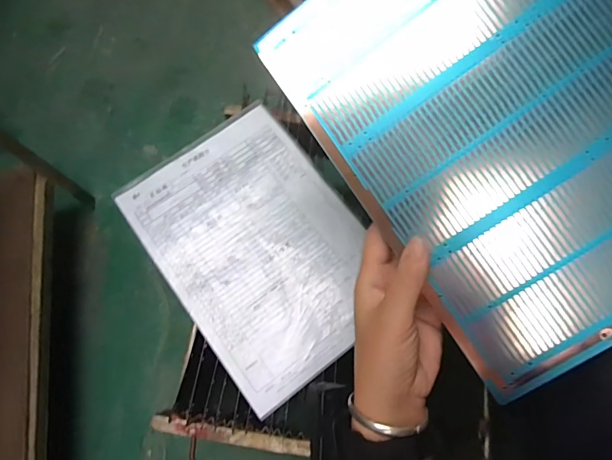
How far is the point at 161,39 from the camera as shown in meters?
0.939

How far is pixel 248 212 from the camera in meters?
0.483

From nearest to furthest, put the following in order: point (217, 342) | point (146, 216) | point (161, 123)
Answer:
point (217, 342) → point (146, 216) → point (161, 123)

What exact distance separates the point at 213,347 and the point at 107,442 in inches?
15.68

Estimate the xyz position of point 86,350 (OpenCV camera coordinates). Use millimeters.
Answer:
(-373, 204, 713)

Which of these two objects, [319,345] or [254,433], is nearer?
[319,345]

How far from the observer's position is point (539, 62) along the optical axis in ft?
0.883

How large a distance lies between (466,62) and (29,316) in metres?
0.651

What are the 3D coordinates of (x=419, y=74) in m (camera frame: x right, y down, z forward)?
(0.076, -0.105, 0.282)

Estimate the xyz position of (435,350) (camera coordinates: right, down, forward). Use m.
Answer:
(0.094, 0.087, 0.305)

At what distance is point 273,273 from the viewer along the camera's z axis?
464 millimetres

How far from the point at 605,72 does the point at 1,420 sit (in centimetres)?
74.1

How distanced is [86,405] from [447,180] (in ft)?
2.256

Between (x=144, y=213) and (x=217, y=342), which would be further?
(x=144, y=213)

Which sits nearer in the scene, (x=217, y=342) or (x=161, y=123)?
(x=217, y=342)

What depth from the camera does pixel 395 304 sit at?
27.7 centimetres

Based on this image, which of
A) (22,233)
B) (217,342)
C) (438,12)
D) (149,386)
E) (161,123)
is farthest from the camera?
(161,123)

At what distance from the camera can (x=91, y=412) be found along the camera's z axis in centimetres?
68.6

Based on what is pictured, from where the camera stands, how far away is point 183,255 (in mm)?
466

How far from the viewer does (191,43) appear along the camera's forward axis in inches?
36.88

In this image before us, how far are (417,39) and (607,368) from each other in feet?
1.129

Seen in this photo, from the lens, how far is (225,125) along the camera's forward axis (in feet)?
1.717

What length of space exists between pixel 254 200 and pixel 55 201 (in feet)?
1.335
